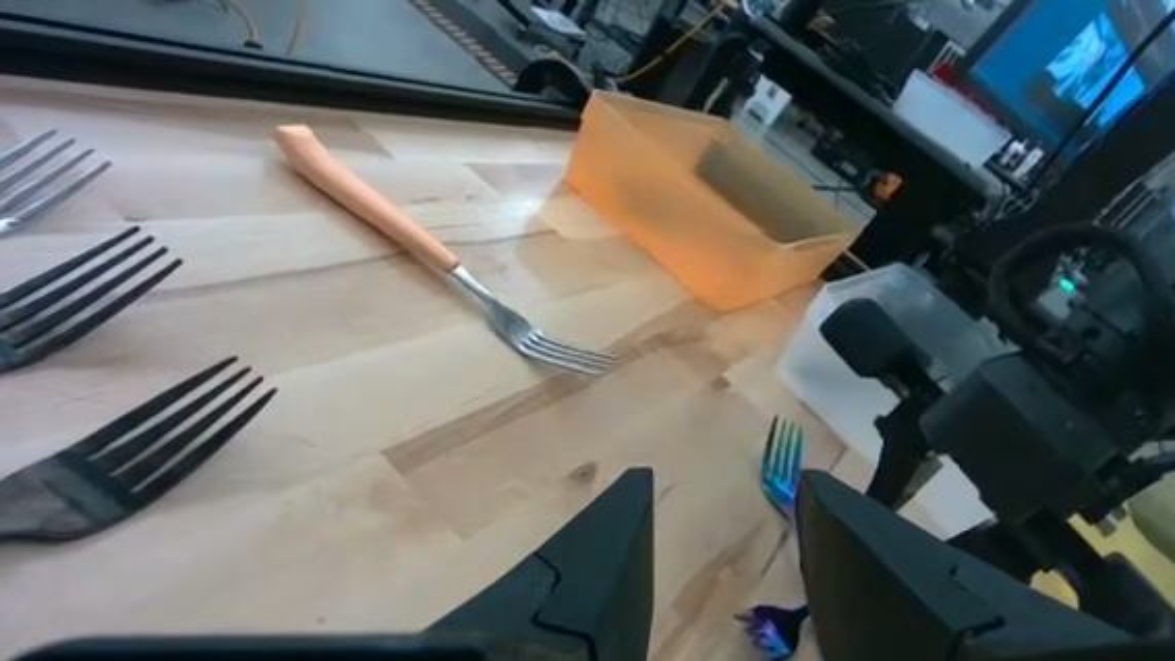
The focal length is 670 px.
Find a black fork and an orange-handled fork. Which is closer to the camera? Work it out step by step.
Black fork: pixel (50, 309), depth ≈ 20.0 cm
Orange-handled fork: pixel (309, 156), depth ≈ 32.5 cm
Compare the depths: 20.0 < 32.5
Closer: black fork
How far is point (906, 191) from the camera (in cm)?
101.9
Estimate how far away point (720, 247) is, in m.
0.460
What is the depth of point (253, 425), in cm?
21.4
